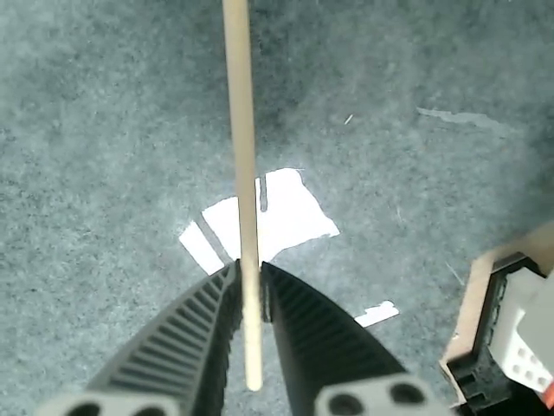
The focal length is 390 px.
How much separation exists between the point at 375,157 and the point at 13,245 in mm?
172

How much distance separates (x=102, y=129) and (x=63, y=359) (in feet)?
0.430

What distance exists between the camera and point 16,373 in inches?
8.50

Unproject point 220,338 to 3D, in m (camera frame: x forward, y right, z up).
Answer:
(0.101, -0.014, -0.033)

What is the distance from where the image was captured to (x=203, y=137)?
0.165 metres

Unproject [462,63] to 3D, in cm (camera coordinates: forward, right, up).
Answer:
(15.5, 7.4, 5.7)

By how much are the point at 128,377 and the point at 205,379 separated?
0.052 feet

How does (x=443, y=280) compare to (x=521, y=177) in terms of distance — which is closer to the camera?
(x=521, y=177)

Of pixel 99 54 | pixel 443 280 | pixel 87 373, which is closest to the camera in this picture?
pixel 99 54

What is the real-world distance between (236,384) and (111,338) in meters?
0.073

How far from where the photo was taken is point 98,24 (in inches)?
5.81

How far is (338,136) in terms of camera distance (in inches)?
6.51

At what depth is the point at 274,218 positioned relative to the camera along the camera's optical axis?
0.180 meters

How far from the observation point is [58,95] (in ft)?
0.517

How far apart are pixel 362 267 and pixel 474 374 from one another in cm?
9.6

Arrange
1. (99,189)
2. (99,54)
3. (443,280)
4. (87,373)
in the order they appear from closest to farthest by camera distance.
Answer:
(99,54)
(99,189)
(443,280)
(87,373)

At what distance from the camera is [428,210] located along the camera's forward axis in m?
0.180

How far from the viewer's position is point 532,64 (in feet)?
0.511

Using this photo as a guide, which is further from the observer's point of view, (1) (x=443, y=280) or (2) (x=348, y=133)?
(1) (x=443, y=280)

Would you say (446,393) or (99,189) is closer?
(99,189)

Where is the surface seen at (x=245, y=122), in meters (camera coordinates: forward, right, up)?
(0.114, -0.009, 0.025)

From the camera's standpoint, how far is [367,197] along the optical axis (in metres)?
0.177

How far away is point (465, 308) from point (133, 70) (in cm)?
19.3
